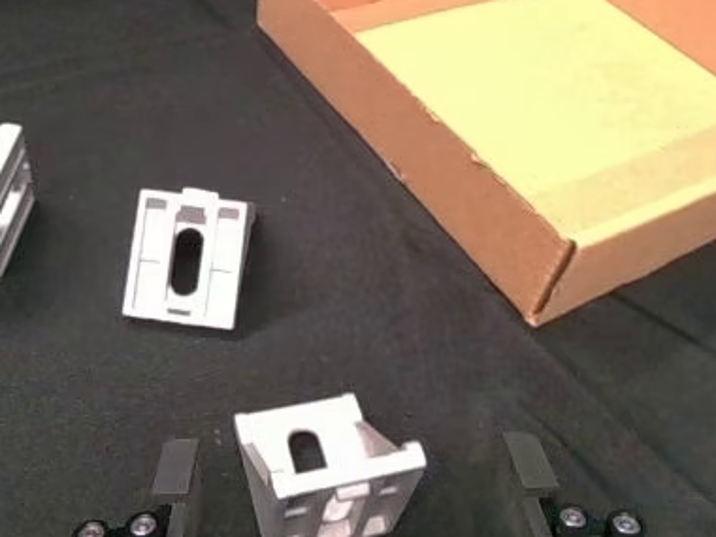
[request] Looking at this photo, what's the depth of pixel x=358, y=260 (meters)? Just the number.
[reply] 0.261
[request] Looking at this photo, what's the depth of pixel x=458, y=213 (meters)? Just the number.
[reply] 0.265
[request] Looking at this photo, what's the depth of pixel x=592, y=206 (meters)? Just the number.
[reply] 0.297
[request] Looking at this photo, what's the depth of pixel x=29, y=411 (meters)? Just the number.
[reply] 0.205
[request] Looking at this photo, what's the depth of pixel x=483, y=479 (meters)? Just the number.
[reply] 0.217
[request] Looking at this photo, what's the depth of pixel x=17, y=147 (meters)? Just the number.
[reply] 0.227
